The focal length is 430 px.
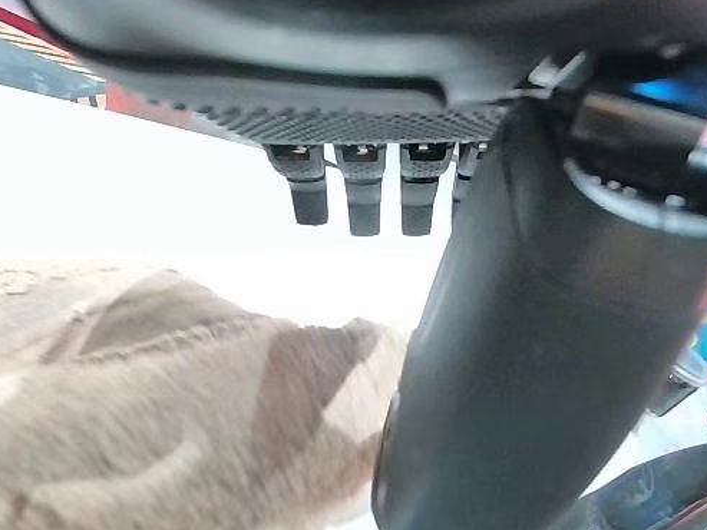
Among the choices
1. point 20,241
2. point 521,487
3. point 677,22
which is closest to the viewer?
point 677,22

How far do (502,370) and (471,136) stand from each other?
4.0cm

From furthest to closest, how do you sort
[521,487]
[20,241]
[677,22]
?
[20,241] → [521,487] → [677,22]

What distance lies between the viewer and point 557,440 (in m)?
0.060

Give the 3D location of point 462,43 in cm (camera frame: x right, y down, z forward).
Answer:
(1.2, -2.5, 4.8)

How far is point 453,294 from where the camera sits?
2.40 inches

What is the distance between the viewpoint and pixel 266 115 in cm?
6.6

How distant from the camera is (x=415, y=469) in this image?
7.2cm

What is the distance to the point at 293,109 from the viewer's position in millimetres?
62

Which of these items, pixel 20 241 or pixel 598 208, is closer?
pixel 598 208

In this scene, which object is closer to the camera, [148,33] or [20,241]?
[148,33]

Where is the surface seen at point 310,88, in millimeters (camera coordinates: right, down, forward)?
(-5, -22, 55)

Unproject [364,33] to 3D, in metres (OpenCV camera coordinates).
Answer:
(0.001, -0.025, 0.047)

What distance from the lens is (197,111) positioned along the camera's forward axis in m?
0.066

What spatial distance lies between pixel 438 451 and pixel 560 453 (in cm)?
1.8

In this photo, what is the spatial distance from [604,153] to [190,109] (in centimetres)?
5.6

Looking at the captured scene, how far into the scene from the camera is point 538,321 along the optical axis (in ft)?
0.173

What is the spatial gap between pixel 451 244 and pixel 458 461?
0.033m

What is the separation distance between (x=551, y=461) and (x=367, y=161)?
0.322ft

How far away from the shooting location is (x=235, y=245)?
31.6 cm

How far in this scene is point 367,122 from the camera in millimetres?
68

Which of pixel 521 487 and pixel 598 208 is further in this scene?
pixel 521 487

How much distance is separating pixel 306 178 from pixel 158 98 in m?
0.079
